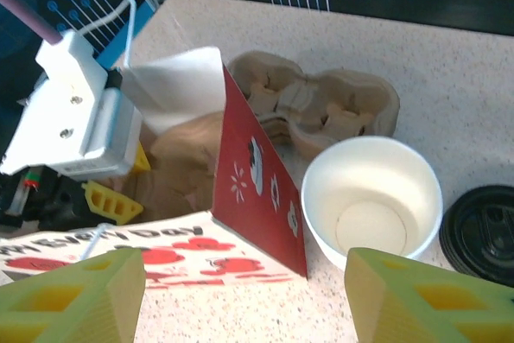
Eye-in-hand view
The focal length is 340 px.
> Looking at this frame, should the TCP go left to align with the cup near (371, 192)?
no
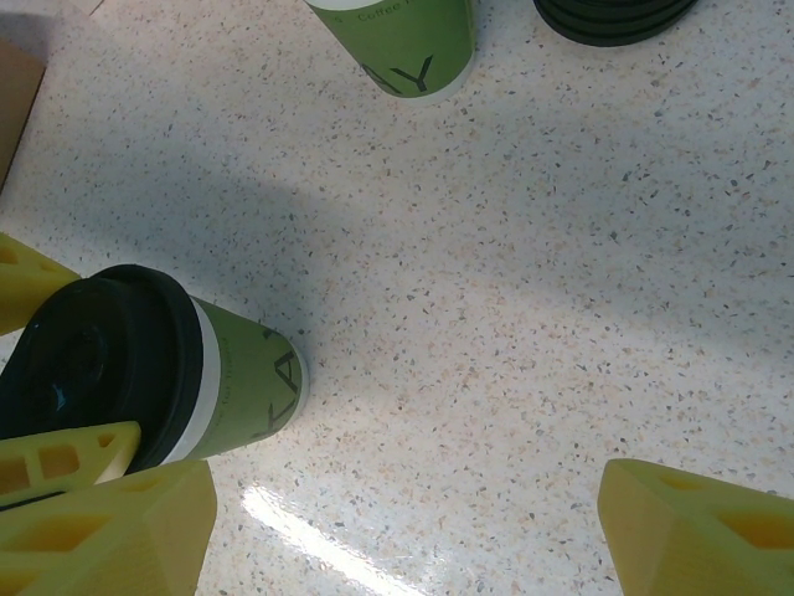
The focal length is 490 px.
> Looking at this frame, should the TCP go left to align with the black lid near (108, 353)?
yes
